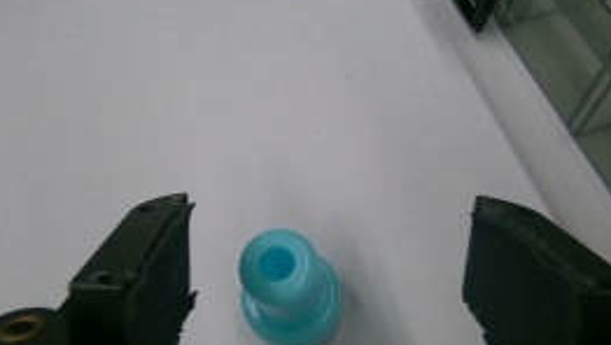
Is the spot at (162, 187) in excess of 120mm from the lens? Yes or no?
yes

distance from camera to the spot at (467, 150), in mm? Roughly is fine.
The spot at (467, 150) sits about 162mm away.

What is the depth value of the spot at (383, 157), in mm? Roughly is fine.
I'd say 163mm.

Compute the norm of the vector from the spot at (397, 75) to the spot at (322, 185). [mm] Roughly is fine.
~49mm

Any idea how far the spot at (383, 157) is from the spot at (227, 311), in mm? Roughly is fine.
Straight line: 68mm.

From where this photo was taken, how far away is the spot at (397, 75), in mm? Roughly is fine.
Somewhere near 179mm.

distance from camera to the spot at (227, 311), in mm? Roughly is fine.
That's 143mm.

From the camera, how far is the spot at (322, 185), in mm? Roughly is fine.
Roughly 160mm.

